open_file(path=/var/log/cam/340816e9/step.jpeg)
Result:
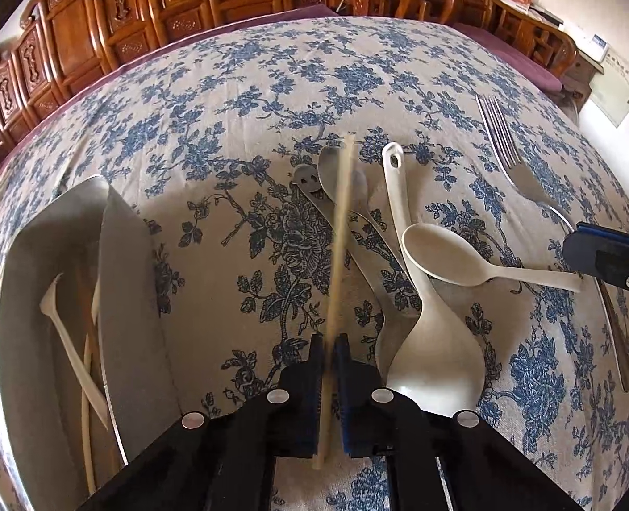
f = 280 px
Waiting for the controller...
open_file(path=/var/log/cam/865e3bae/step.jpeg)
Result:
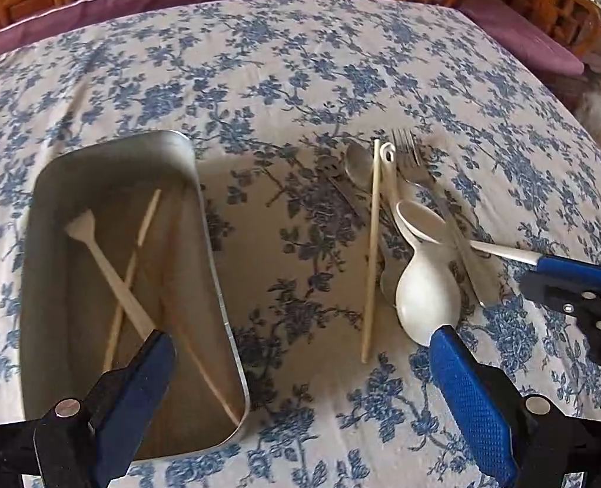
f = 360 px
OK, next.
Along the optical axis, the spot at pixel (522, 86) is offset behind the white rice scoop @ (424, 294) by 0.224 m.
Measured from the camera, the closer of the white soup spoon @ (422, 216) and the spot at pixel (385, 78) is the white soup spoon @ (422, 216).
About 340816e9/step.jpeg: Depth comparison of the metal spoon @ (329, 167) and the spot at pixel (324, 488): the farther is the metal spoon @ (329, 167).
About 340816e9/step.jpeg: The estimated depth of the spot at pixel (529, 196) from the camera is 0.094 m.
